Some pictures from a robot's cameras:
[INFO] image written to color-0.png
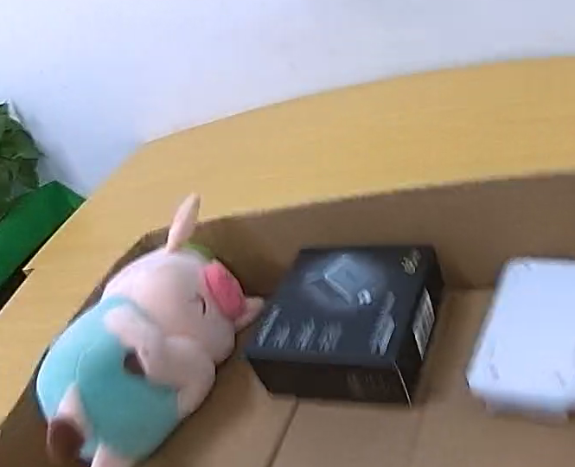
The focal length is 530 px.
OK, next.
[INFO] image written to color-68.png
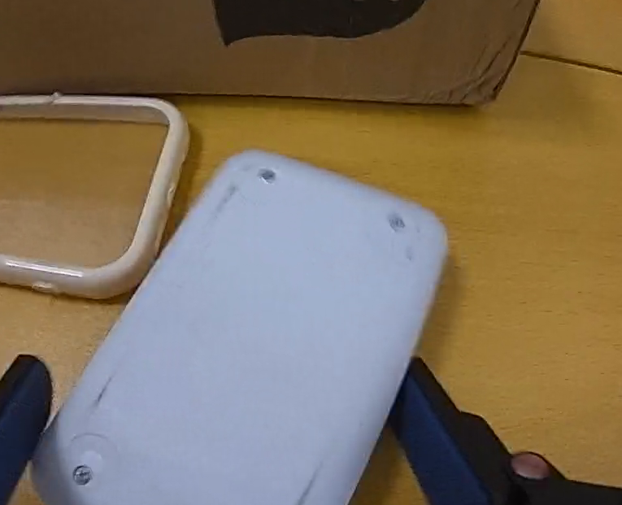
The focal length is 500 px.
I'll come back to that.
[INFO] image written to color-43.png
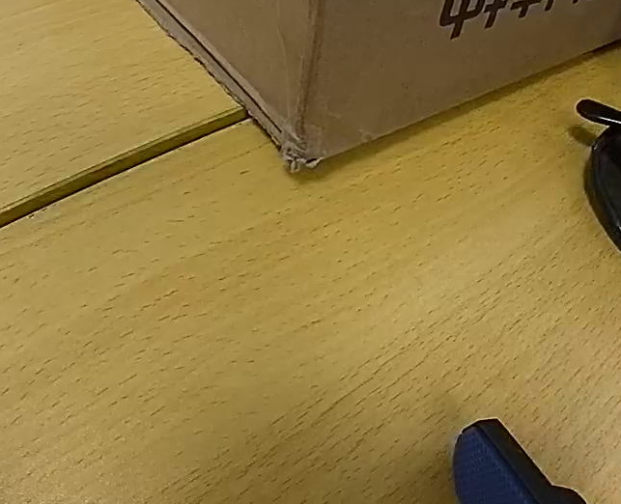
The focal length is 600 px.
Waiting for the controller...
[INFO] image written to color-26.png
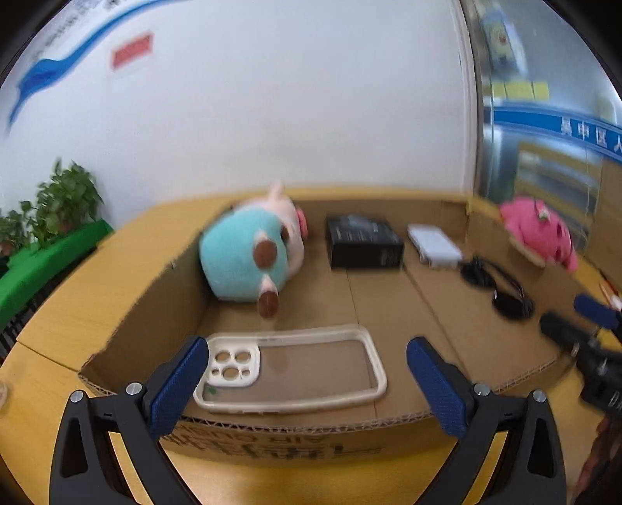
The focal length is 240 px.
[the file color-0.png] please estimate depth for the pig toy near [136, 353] Approximately 32 cm.
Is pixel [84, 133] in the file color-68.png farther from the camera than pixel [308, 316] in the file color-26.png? No.
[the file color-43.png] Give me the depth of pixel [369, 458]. Approximately 12 cm.
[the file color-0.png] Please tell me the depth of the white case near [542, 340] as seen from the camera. Approximately 26 cm.
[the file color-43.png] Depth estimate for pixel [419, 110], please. Approximately 17 cm.
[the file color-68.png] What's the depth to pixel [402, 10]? Approximately 14 cm.
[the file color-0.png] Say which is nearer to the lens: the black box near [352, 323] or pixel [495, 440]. Pixel [495, 440].
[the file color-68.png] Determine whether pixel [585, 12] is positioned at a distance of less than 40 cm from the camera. Yes.
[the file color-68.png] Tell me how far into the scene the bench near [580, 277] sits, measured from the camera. Approximately 14 cm.
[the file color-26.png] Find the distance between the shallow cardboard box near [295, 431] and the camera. Approximately 8 cm.
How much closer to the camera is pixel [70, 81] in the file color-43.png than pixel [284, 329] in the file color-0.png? 15 cm.
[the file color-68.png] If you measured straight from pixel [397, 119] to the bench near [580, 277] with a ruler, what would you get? Approximately 8 cm.
